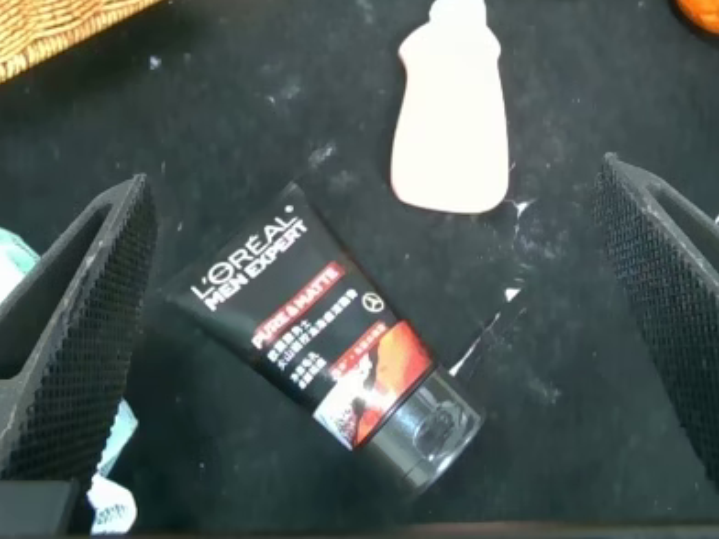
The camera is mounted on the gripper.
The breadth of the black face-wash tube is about 5.1 cm.
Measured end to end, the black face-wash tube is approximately 12.3 cm.
